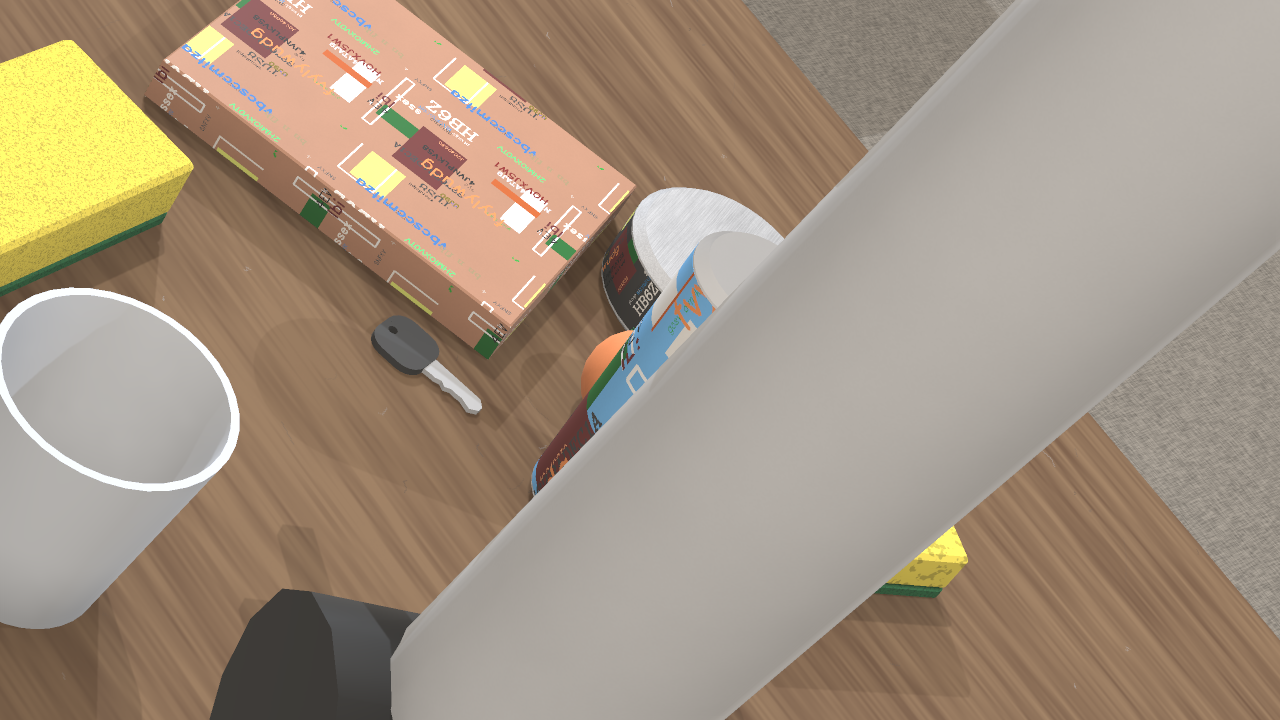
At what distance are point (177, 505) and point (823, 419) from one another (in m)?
0.32

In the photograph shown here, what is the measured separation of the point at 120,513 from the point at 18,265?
0.17 m

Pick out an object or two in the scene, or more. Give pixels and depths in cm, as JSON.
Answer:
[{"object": "box", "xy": [397, 153], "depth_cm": 123.0}, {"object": "cup", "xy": [109, 421], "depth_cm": 102.1}]

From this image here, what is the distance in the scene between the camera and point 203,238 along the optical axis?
1172 millimetres

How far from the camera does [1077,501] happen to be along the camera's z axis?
133.8 centimetres

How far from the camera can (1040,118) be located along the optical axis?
2.097 feet

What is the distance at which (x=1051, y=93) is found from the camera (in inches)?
25.04

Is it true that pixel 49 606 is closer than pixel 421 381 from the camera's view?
Yes

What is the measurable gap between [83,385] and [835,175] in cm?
49.2

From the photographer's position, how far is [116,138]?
1134mm

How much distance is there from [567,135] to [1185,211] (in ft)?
2.23

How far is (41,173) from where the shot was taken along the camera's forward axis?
1.10m

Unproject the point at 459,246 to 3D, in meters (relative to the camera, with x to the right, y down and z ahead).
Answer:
(-0.071, -0.044, 1.211)

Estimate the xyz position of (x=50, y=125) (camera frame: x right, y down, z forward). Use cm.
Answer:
(-21.3, -8.5, 112.1)

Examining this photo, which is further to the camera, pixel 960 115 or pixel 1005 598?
pixel 1005 598

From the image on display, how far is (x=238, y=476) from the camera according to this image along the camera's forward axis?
43.23 inches

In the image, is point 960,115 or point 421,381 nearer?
point 960,115

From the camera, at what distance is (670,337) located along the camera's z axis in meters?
1.10
